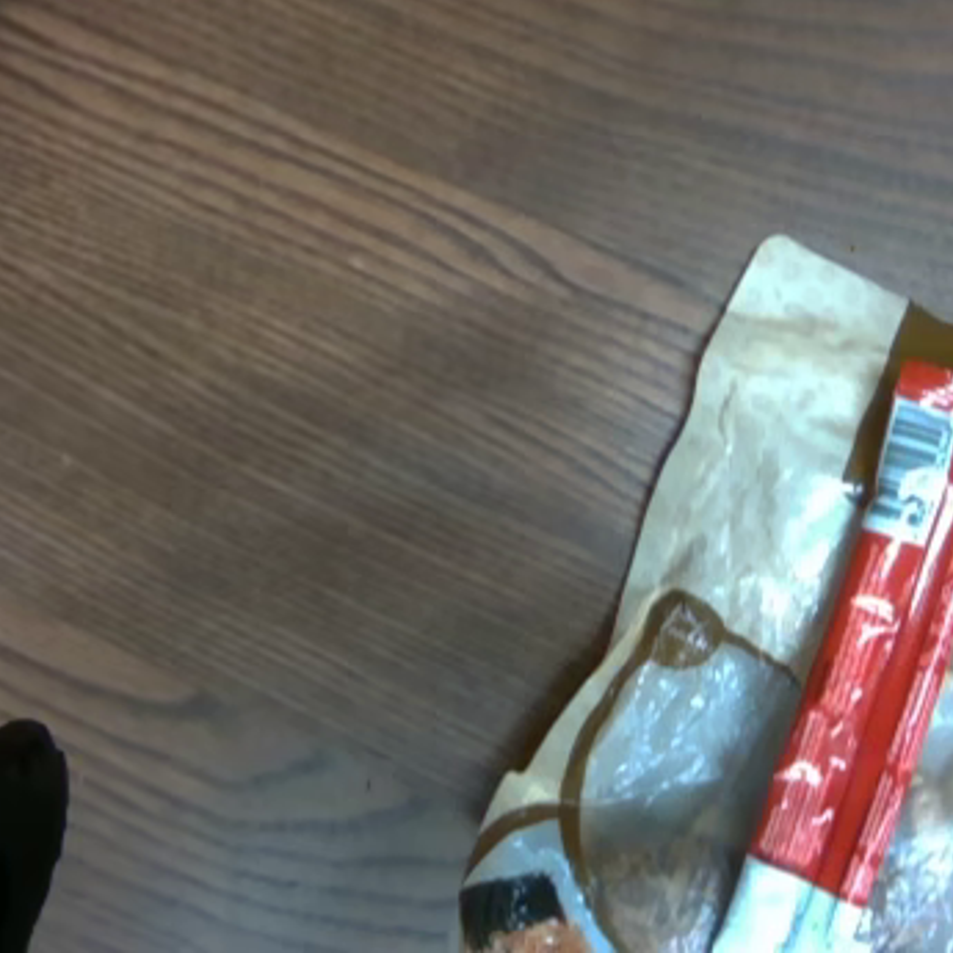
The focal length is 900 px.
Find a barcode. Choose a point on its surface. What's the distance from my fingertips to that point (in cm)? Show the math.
Where the fingertips would meet: at (519, 776), depth ≈ 9.5 cm
Barcode: at (921, 426), depth ≈ 21.3 cm
Forward = object depth − fingertip depth = 21.3 − 9.5 = 11.8 cm
Right of the fingertips ≈ 9.4 cm
Down from the fingertips ≈ -4.1 cm
Total distance = √(forward² + right² + down²) = √(11.8² + 9.4² + (-4.1)²) = 15.6 cm
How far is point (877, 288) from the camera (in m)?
0.25
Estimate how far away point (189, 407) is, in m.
0.26
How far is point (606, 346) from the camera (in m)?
0.25
